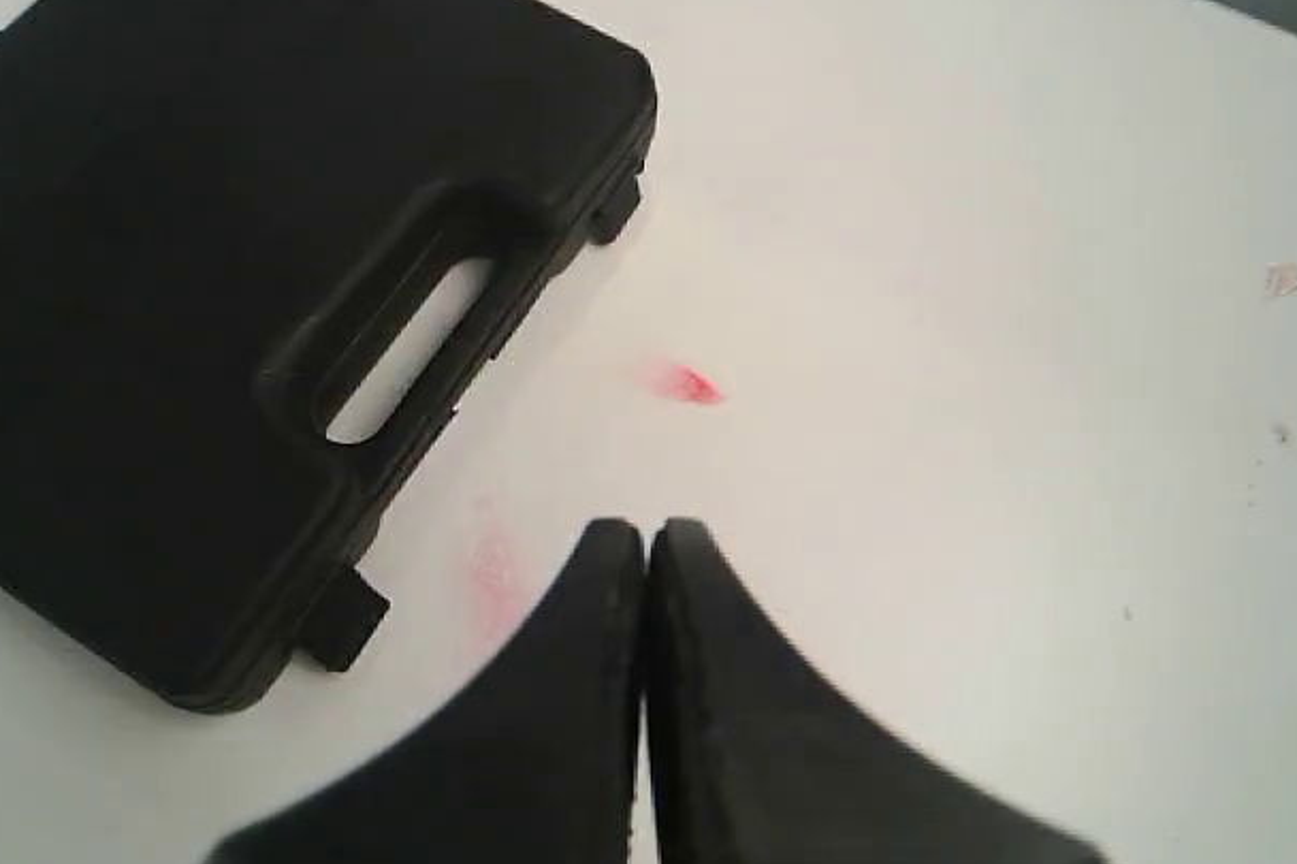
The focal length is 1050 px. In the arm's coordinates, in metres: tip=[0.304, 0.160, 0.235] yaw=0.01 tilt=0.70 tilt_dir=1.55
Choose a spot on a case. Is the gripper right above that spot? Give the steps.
Case: at (233, 148)
Where the gripper would land: (597, 708)
Offset right in the image ≈ -0.134 m
Offset up in the image ≈ 0.186 m
Image right, in the arm's axes = (cos(yaw), sin(yaw)) = (cos(0.01), sin(0.01)) = (1.000, 0.010)
Image up, in the arm's axes = (-sin(yaw), cos(yaw)) = (-0.010, 1.000)
Move = offset right · image right + offset up · image up = -0.134 · (1.000, 0.010) + 0.186 · (-0.010, 1.000) = (-0.136, 0.185) m
New position = tip + move = (0.304, 0.160) + (-0.136, 0.185) = (0.168, 0.345) m
Length of the move = √((-0.136)² + 0.185²) = 0.230 m
Lined up (within 0.02 m)? 0.230 ≥ 0.02, so no
